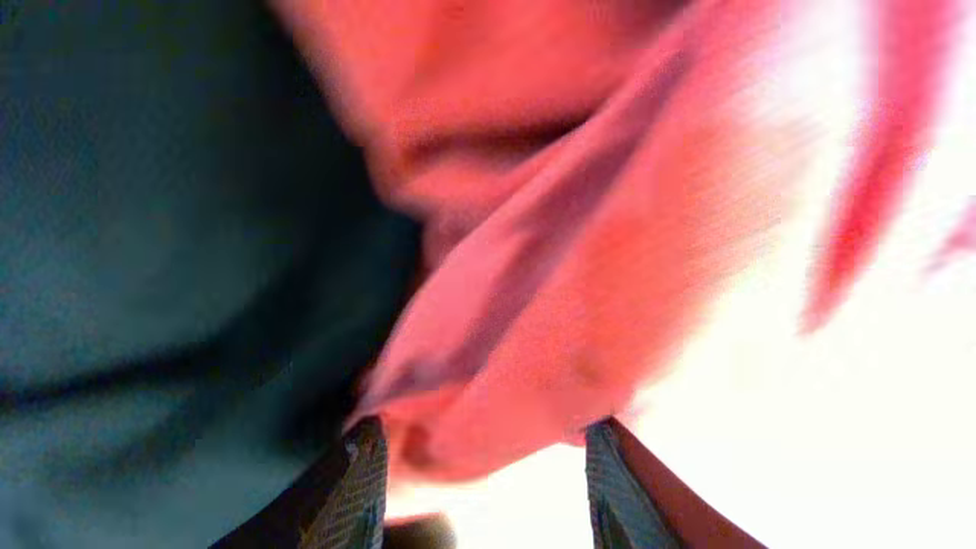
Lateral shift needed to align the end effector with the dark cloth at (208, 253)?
5.7 cm left
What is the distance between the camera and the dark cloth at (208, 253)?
10.2 cm
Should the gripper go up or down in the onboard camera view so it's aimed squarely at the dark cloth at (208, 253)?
up
